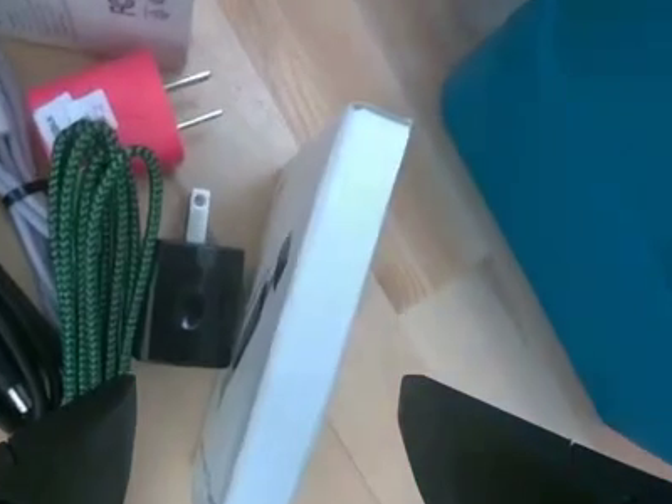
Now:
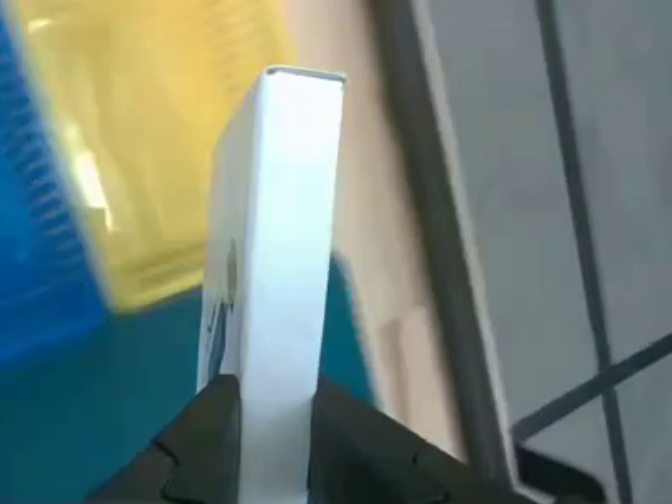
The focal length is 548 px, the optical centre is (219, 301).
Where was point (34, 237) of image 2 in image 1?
out of view
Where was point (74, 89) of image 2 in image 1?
out of view
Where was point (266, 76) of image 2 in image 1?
moved
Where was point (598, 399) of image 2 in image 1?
out of view
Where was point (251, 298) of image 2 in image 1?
moved
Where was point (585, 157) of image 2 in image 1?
out of view
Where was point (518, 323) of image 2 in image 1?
out of view
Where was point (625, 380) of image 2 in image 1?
out of view
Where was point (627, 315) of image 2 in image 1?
out of view
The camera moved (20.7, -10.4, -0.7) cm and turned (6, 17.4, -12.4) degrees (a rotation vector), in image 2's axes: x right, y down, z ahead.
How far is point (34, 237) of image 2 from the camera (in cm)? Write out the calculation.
In image 1: out of view, so can't triangulate
Depth by eye ≈ 25.9 cm
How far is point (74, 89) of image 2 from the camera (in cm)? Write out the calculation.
In image 1: out of view, so can't triangulate
Depth by eye ≈ 25.4 cm
